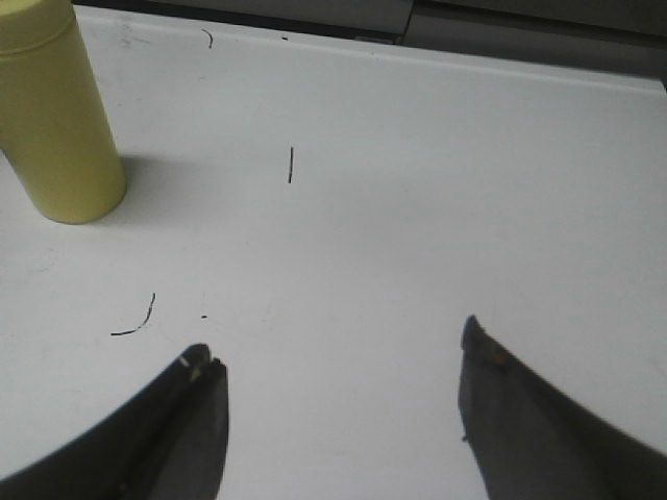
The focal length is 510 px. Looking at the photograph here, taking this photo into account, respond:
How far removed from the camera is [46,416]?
0.297 metres

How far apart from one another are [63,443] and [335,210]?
0.234 metres

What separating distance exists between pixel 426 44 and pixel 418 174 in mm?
172

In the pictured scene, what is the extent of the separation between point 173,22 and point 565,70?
0.398m

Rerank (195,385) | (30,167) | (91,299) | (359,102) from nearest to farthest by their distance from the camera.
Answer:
(195,385), (30,167), (91,299), (359,102)

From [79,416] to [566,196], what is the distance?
403 mm

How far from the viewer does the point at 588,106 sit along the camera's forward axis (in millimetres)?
516

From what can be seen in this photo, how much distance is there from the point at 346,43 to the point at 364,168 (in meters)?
0.156

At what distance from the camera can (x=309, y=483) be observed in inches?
11.69

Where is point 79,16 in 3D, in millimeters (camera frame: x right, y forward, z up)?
(-230, 475, 204)

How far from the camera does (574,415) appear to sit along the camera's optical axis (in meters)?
0.079

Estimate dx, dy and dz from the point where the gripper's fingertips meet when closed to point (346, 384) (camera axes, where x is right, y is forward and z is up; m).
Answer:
(0.007, 0.214, -0.063)

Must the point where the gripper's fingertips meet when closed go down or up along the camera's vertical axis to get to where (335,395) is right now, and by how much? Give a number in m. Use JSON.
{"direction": "down", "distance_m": 0.068}

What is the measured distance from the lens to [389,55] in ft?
1.674

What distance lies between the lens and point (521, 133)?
480mm

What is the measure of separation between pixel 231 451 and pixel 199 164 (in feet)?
0.711

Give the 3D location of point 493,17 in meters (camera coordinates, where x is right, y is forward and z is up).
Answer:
(0.158, 0.501, 0.214)

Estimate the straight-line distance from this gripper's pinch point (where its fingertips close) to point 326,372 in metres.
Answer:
0.224

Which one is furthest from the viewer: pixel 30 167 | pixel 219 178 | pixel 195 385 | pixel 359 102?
pixel 359 102

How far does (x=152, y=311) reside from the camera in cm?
33.8

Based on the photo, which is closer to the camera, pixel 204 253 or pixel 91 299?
pixel 91 299

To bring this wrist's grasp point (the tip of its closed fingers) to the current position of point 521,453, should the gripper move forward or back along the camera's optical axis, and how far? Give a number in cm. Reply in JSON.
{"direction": "back", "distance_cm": 3.5}

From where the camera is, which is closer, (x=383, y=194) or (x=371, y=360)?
(x=371, y=360)

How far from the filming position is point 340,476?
0.301 m

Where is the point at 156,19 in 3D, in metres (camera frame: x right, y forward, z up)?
(-0.164, 0.490, 0.207)

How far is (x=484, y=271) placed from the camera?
1.287ft

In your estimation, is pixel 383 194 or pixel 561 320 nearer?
pixel 561 320
